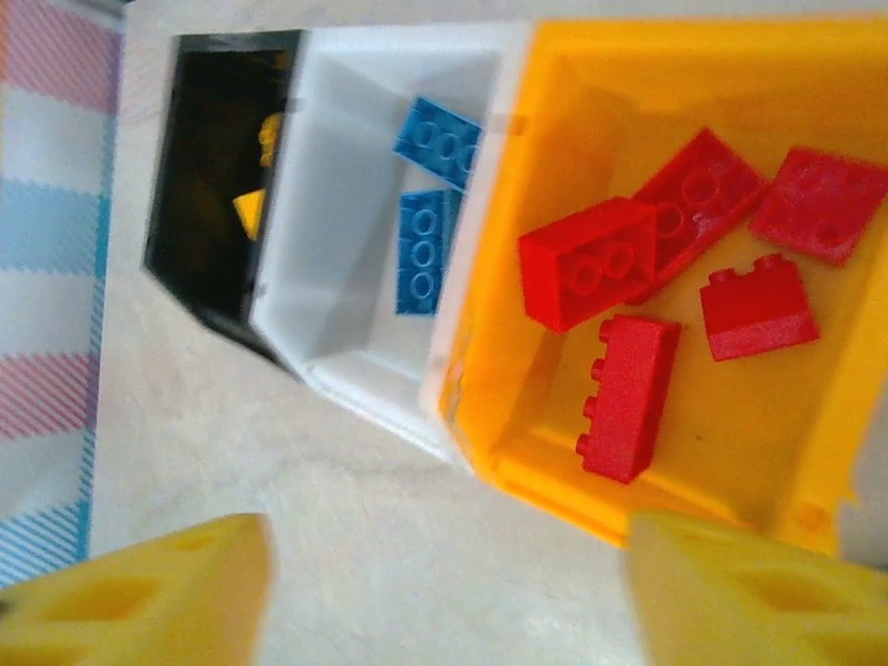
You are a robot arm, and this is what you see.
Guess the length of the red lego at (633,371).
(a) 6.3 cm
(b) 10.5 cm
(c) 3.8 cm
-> a
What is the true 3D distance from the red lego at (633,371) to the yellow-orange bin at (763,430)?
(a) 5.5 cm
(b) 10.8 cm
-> a
